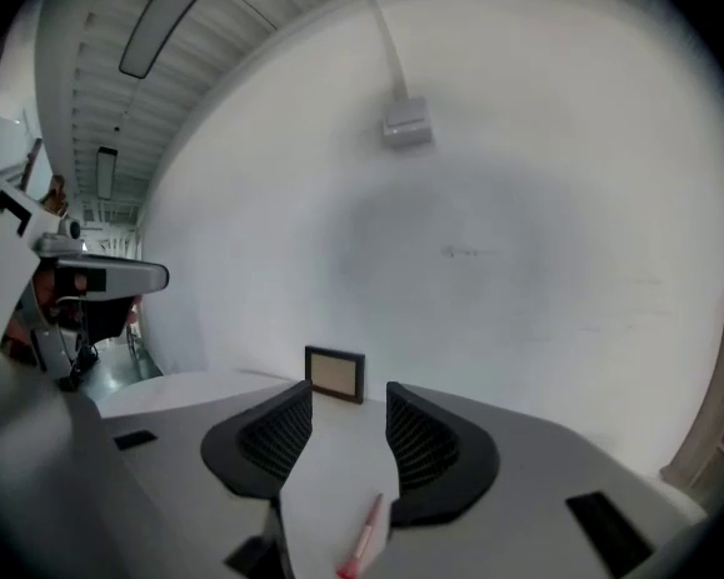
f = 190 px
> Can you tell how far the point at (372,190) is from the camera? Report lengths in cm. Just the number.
35.2
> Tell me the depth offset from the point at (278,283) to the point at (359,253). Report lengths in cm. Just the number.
-9.3
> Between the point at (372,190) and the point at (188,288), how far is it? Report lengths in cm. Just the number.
100.9
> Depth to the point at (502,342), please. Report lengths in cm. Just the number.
28.1
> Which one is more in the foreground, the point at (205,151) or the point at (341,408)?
point at (341,408)
